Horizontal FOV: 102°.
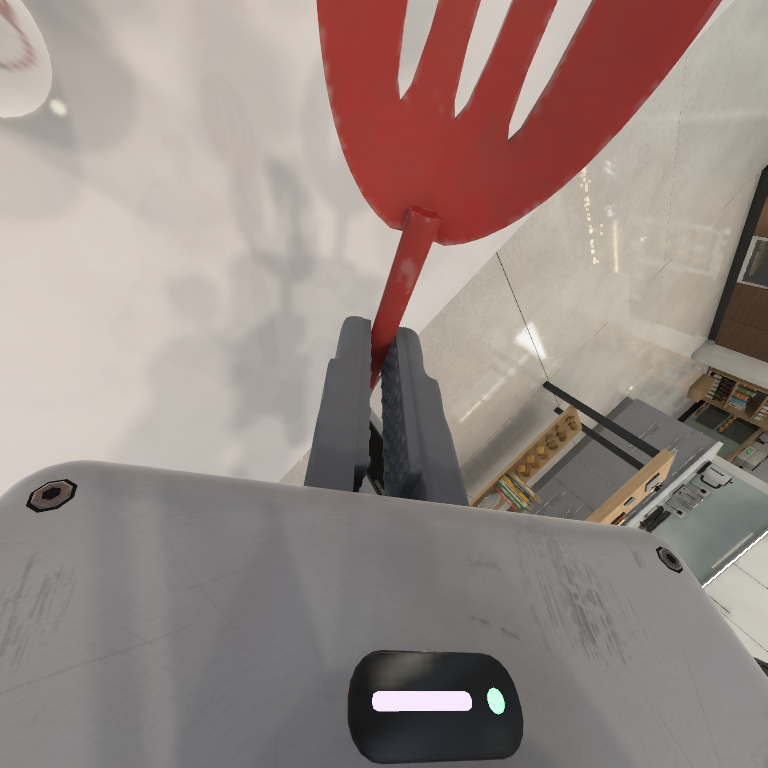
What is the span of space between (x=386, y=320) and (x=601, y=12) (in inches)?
3.18

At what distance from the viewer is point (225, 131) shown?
0.647ft

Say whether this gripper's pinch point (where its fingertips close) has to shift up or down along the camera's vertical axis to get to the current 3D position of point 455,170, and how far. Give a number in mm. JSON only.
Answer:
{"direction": "up", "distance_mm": 28}

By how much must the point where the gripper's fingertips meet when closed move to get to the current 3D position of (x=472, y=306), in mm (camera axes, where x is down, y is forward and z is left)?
(-394, 1525, -485)

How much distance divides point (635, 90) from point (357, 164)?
0.190ft

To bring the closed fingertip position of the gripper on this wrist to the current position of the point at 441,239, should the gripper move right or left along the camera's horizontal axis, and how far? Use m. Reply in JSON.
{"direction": "right", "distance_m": 0.020}

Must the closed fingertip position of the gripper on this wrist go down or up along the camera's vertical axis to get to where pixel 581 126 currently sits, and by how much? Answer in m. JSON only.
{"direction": "up", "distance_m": 0.028}

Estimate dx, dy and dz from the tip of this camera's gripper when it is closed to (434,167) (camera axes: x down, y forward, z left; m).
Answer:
(-0.029, -0.063, -0.017)

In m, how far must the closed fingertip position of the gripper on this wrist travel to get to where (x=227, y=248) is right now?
0.163

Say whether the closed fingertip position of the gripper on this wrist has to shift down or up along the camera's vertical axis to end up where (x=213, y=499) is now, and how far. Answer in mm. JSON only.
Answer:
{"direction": "down", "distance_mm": 43}

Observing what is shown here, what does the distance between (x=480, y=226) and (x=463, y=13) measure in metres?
0.040

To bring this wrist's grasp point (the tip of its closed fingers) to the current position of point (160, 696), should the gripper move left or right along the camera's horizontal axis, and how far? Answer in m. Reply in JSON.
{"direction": "left", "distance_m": 0.017}

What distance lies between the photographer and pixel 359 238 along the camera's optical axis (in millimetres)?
274

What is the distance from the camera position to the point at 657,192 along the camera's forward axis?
1.891 meters

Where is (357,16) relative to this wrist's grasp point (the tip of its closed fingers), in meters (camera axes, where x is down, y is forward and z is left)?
(-0.043, -0.085, 0.001)

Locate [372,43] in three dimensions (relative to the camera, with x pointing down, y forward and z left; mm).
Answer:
(-70, 63, 2)

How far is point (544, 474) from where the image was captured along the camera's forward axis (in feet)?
12.519

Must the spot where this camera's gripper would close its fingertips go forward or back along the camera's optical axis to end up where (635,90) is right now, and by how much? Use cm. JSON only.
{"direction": "back", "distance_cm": 8.4}

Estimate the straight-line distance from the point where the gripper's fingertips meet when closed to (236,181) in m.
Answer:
0.166

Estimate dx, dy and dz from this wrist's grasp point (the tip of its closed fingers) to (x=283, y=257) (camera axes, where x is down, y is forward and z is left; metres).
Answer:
(-0.077, 0.109, 0.079)
